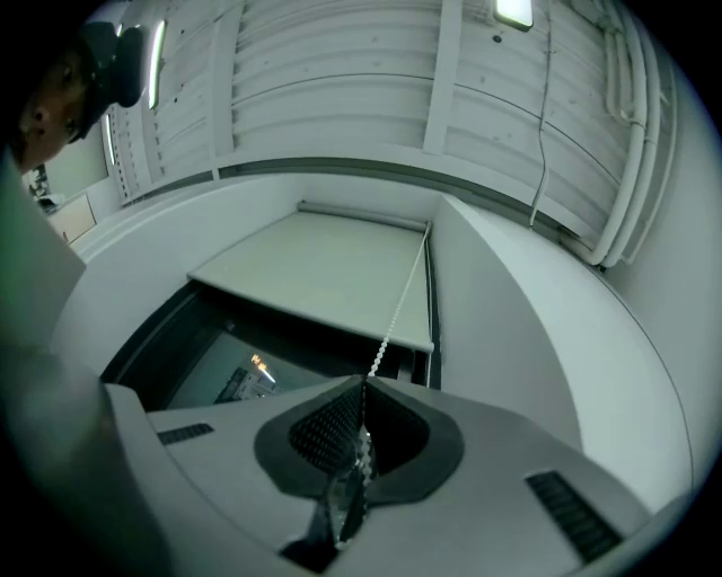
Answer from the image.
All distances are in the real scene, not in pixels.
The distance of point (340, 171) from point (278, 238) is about 28.3 inches.
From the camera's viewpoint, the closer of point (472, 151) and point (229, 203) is point (229, 203).
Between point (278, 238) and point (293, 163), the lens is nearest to point (278, 238).
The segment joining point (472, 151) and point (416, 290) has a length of 44.7 inches.
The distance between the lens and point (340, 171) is 40.5 inches.
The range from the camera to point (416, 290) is 19.2 inches.
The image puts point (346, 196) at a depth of 36.6 inches.
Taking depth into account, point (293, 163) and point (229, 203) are 32.1 inches apart.
